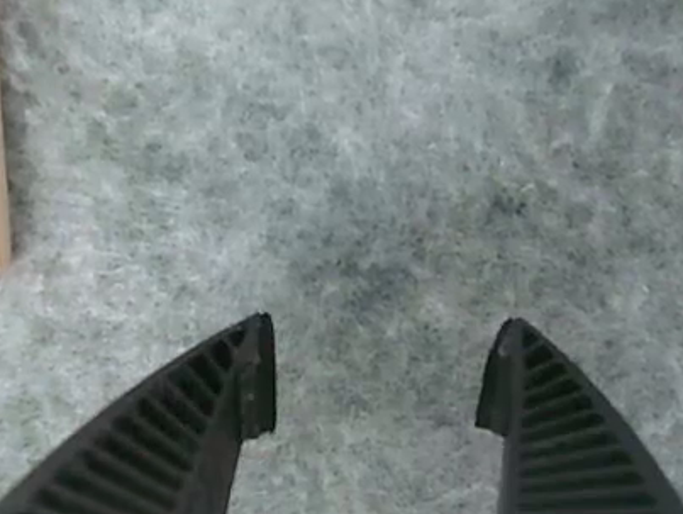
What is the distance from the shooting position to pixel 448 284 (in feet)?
0.496

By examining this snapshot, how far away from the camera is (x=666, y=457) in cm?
16.1

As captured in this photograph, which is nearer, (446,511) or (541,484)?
(541,484)

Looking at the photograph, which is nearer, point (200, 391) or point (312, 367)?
point (200, 391)

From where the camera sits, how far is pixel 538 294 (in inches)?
6.05

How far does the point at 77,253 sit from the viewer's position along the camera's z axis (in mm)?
143

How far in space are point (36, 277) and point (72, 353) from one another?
1.6 centimetres

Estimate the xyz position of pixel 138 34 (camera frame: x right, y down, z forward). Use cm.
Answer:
(-3.8, -4.2, 14.1)

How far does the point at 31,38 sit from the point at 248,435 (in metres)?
0.082

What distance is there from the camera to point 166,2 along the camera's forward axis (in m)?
0.141

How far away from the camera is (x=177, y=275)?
0.477ft

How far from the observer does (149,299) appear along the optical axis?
145mm

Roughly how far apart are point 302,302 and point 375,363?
0.019 m

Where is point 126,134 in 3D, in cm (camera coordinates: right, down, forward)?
(-4.0, -2.3, 14.2)

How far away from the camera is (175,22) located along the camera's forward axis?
0.141m

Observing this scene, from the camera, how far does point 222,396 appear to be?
0.111 m

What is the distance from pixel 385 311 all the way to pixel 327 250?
0.017m

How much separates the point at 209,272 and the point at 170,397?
41mm

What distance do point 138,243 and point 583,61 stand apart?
0.094m

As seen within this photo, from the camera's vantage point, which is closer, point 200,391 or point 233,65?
point 200,391

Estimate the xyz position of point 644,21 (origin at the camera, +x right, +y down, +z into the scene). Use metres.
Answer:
(0.060, -0.047, 0.150)
